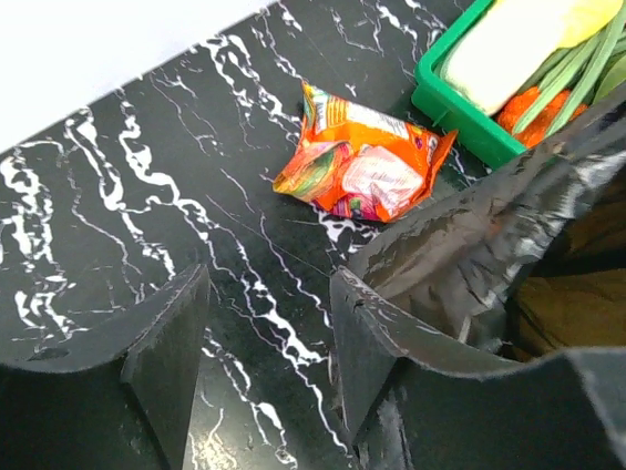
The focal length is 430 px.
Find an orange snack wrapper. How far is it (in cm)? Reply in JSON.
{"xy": [363, 164], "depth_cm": 38.9}
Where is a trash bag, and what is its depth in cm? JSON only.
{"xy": [450, 264], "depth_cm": 14.6}
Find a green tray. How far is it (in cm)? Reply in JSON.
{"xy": [447, 109], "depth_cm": 40.3}
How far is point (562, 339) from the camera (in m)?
0.318
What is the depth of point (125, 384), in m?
0.077
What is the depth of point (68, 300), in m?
0.381
